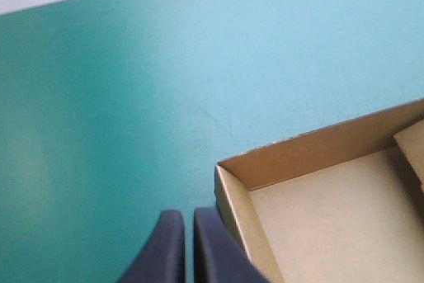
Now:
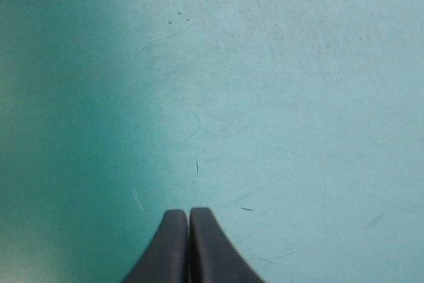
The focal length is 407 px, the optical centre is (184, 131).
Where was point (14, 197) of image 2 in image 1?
out of view
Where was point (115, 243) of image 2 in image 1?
out of view
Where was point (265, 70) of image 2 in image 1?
out of view
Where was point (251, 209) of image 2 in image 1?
out of view
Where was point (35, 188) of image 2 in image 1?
out of view
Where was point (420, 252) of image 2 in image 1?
out of view
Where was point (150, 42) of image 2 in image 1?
out of view
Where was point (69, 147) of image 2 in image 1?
out of view
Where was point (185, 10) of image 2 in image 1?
hidden
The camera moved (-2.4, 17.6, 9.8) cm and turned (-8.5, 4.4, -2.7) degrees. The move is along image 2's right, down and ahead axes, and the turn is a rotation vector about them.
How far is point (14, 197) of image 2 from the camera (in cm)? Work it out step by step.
Match in image 1: out of view, so can't triangulate
Depth ≈ 31.7 cm
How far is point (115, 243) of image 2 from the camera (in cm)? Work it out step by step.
Match in image 1: out of view, so can't triangulate
Depth ≈ 30.7 cm
